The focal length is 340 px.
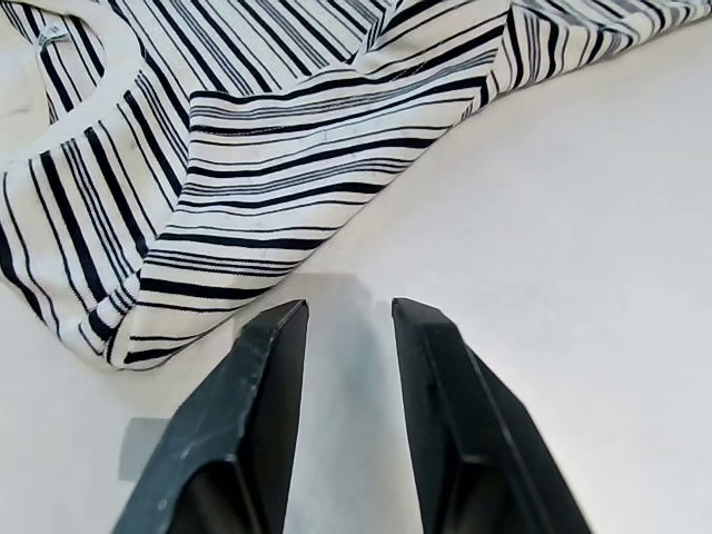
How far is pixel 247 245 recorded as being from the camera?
122mm

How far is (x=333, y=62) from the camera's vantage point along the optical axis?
0.514 ft

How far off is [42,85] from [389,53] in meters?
0.165

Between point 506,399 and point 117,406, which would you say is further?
point 117,406

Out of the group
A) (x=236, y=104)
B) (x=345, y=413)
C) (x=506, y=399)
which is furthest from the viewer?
(x=236, y=104)

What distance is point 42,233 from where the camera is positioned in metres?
0.127

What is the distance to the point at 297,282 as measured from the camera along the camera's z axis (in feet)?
0.426

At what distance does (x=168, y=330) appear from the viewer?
11.5cm

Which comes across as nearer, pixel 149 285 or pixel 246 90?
pixel 149 285

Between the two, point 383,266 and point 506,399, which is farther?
point 383,266

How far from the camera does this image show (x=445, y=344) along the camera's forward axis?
69mm

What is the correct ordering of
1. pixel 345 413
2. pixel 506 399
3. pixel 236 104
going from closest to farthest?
pixel 506 399 < pixel 345 413 < pixel 236 104

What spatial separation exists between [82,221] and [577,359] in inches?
7.42

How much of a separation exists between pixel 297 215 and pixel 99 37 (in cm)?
14.8

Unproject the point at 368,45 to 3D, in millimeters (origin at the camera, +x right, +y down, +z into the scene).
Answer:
(6, -109, 153)

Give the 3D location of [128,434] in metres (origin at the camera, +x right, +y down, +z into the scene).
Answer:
(-0.076, 0.049, 0.113)

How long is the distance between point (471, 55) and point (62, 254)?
0.183 metres

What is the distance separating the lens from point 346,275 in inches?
5.13

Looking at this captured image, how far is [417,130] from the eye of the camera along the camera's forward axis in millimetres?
142

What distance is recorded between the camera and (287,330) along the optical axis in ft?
0.256

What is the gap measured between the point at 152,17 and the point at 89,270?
0.453 ft

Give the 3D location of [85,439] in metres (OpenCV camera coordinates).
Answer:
(-0.090, 0.051, 0.112)

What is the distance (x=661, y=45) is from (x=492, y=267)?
15.8cm
